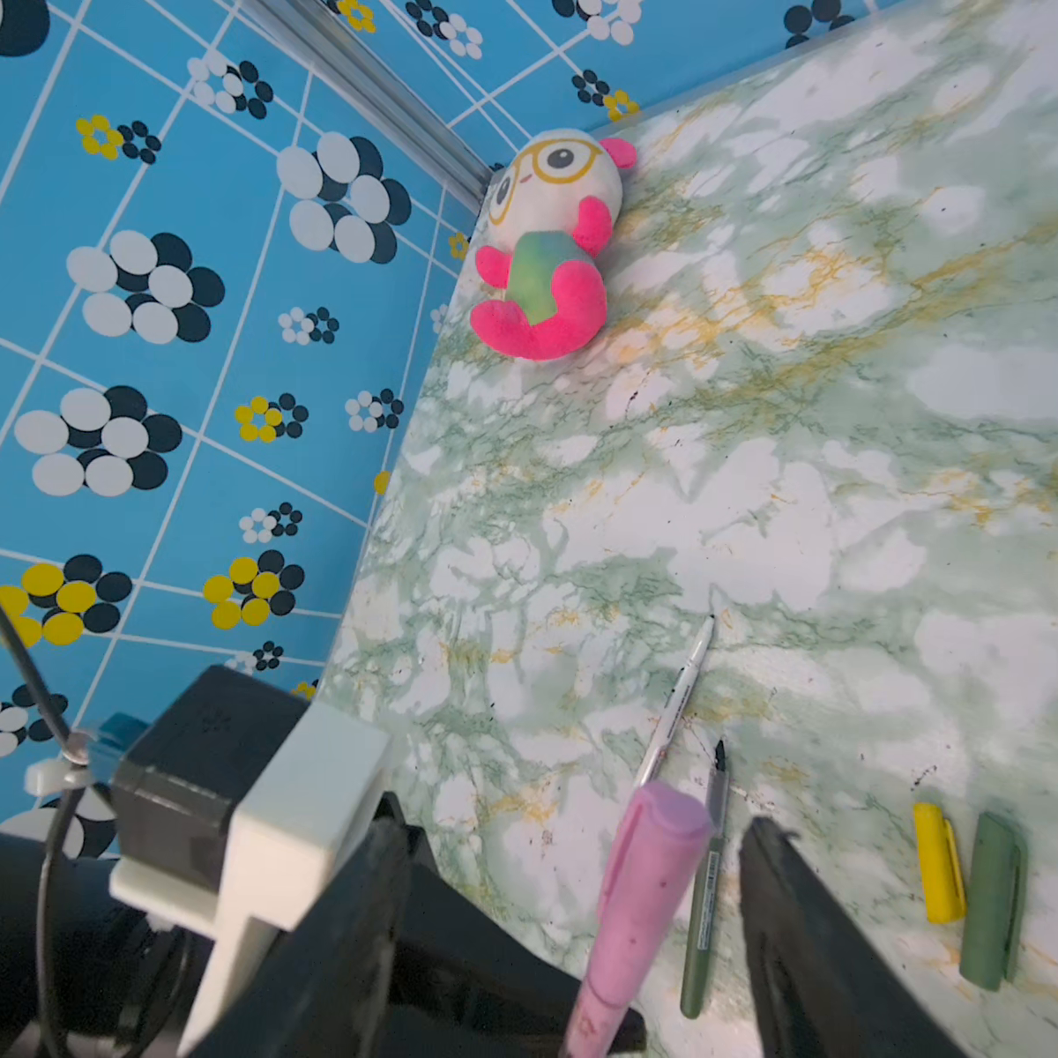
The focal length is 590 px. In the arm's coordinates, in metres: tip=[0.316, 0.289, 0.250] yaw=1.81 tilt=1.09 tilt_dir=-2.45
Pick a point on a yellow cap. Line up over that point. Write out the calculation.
Yellow cap: pixel (940, 861)
Going straight down, the gripper lands at: (637, 846)
Gap right in the picture ≈ 0.011 m
Gap up in the picture ≈ -0.010 m
Picture right, in the arm's axes = (cos(yaw), sin(yaw)) = (cos(1.81), sin(1.81)) = (-0.237, 0.972)
Picture up, in the arm's axes = (-sin(yaw), cos(yaw)) = (-0.972, -0.237)
Move = gap right × picture right + gap up × picture up = 0.011 × (-0.237, 0.972) + (-0.010) × (-0.972, -0.237) = (0.007, 0.013) m
Target = tip + move = (0.316, 0.289) + (0.007, 0.013) = (0.323, 0.302) m
Length of the move = √(0.007² + 0.013²) = 0.015 m
Lined up before moving (within 0.02 m)? 0.015 < 0.02, so yes
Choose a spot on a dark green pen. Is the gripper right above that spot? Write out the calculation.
Dark green pen: pixel (699, 938)
Going straight down, the gripper lands at: (637, 846)
Gap right in the picture ≈ 0.026 m
Gap up in the picture ≈ -0.008 m
Picture right, in the arm's axes = (cos(yaw), sin(yaw)) = (cos(1.81), sin(1.81)) = (-0.237, 0.972)
Picture up, in the arm's axes = (-sin(yaw), cos(yaw)) = (-0.972, -0.237)
Move = gap right × picture right + gap up × picture up = 0.026 × (-0.237, 0.972) + (-0.008) × (-0.972, -0.237) = (0.002, 0.027) m
Target = tip + move = (0.316, 0.289) + (0.002, 0.027) = (0.318, 0.316) m
Length of the move = √(0.002² + 0.027²) = 0.027 m
Lined up (within 0.02 m)? 0.027 ≥ 0.02, so no
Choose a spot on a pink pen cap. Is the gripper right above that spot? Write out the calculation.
Pink pen cap: pixel (664, 831)
Going straight down, the gripper lands at: (637, 846)
Gap right in the picture ≈ 0.008 m
Gap up in the picture ≈ 0.003 m
Picture right, in the arm's axes = (cos(yaw), sin(yaw)) = (cos(1.81), sin(1.81)) = (-0.237, 0.972)
Picture up, in the arm's axes = (-sin(yaw), cos(yaw)) = (-0.972, -0.237)
Move = gap right × picture right + gap up × picture up = 0.008 × (-0.237, 0.972) + 0.003 × (-0.972, -0.237) = (-0.005, 0.007) m
Target = tip + move = (0.316, 0.289) + (-0.005, 0.007) = (0.311, 0.296) m
Length of the move = √((-0.005)² + 0.007²) = 0.009 m
Lined up (within 0.02 m)? 0.009 < 0.02, so yes
